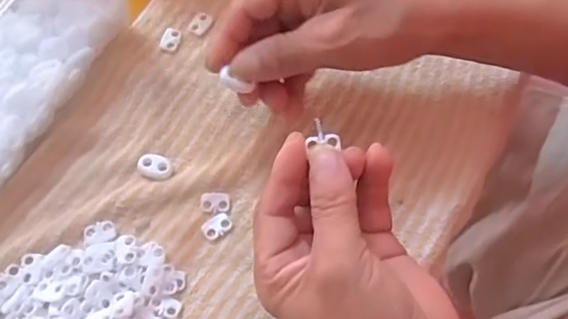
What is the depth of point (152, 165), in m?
0.357
